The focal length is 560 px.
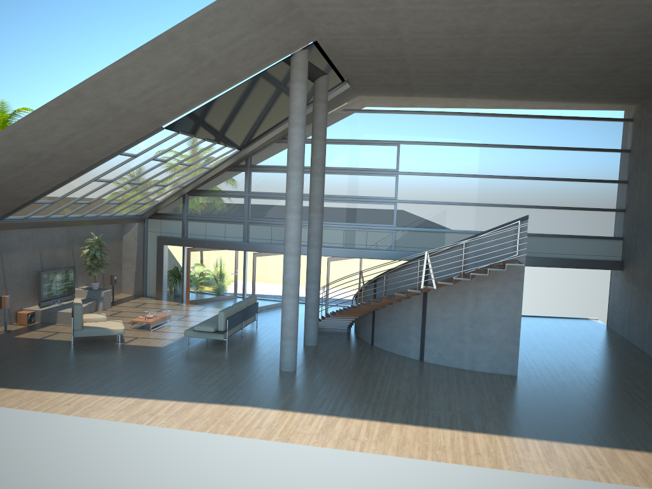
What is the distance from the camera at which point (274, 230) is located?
743 inches

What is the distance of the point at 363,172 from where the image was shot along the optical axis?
59.4ft

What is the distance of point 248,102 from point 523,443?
9.41 meters

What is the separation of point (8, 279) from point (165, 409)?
830 cm

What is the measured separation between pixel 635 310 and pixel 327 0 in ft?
42.1

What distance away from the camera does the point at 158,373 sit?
11877mm

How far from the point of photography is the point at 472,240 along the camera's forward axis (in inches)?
457

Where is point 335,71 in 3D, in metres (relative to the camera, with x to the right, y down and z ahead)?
(0.25, -4.40, 14.37)

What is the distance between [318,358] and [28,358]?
6514 millimetres

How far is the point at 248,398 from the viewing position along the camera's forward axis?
34.9 ft

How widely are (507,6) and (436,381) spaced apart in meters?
7.46

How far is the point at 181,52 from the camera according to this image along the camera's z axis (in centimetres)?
960

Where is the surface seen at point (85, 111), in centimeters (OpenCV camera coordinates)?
(-429, -238, 1006)

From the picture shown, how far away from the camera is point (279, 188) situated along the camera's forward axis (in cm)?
1874

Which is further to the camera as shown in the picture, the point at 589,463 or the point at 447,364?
the point at 447,364

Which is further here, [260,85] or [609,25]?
[260,85]

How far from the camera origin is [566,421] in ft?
33.2

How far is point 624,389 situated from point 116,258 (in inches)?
655

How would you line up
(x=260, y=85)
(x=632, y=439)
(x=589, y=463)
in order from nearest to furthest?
(x=589, y=463), (x=632, y=439), (x=260, y=85)

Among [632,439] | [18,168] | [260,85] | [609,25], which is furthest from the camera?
[260,85]

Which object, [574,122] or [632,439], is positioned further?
[574,122]

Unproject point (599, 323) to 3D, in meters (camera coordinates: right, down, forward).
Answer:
(9.35, 2.69, 19.31)

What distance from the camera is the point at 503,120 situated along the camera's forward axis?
58.3 feet
